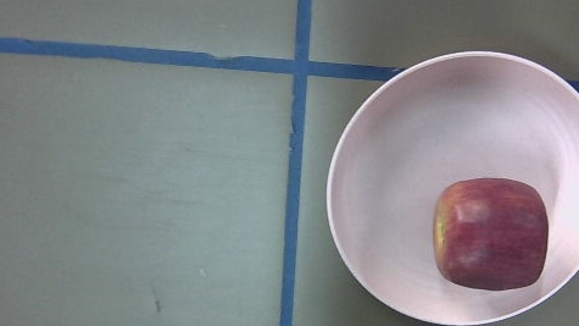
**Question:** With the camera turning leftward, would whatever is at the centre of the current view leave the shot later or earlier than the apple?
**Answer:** Later

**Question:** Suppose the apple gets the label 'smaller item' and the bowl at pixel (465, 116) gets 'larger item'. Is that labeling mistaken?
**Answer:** No

